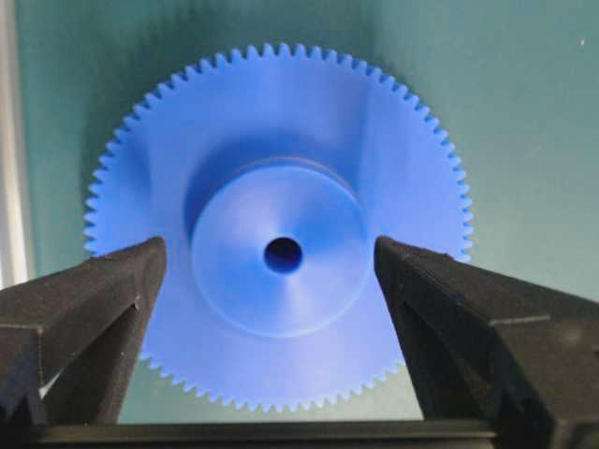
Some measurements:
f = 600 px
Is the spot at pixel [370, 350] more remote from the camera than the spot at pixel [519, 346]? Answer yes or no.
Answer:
Yes.
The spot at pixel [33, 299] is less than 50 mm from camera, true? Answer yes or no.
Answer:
No.
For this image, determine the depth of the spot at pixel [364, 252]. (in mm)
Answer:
178 mm.
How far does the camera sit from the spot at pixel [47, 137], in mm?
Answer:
183 mm.
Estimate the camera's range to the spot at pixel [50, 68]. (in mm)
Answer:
178 mm.
